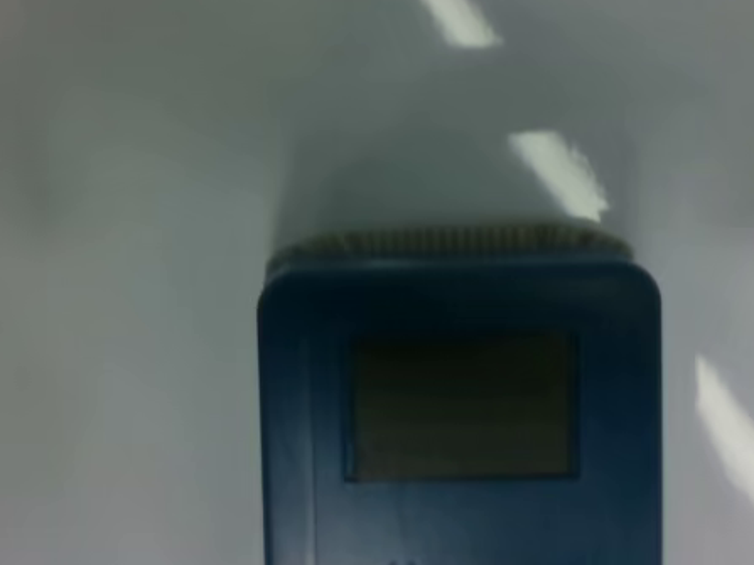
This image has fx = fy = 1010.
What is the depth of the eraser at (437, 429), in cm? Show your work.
True size ≈ 5.1 cm
Endpoints: (263, 429), (660, 429)
Apparent size = 660 − 263 = 397 px
Distance = focal length × true size ÷ apparent size = 1010 × 5.1 ÷ 397 = 13.0 cm
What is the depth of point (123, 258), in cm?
15.3
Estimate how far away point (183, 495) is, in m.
0.15
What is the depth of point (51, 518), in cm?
15.4
